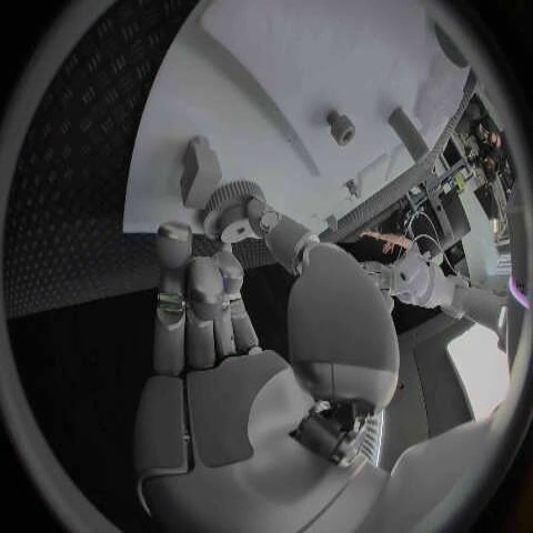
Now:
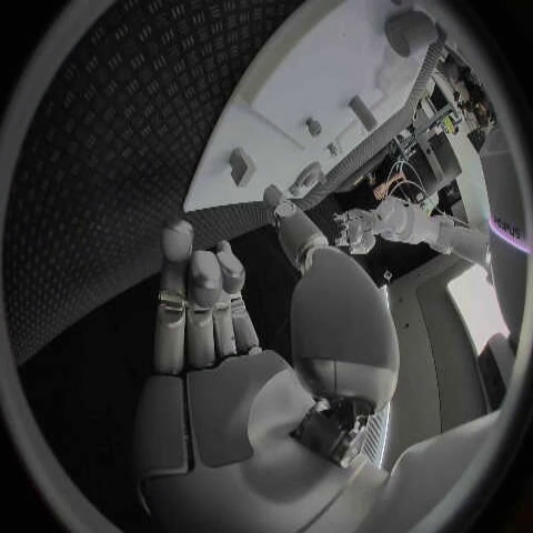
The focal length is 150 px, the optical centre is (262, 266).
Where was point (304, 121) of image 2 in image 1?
[325, 115]
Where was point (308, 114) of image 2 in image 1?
[332, 104]
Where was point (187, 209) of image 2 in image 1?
[128, 229]
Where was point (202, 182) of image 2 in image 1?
[143, 192]
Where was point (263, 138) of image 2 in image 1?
[251, 132]
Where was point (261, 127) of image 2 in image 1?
[246, 106]
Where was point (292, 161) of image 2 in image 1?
[299, 191]
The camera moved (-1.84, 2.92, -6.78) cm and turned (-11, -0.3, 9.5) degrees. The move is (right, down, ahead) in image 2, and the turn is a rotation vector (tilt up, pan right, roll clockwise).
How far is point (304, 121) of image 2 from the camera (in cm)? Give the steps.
In image 1: (325, 115)
Lens distortion: too large to triangulate
Depth ≈ 11.8 cm
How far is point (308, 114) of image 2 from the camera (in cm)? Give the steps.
In image 1: (332, 104)
Lens distortion: too large to triangulate
Depth ≈ 11.1 cm
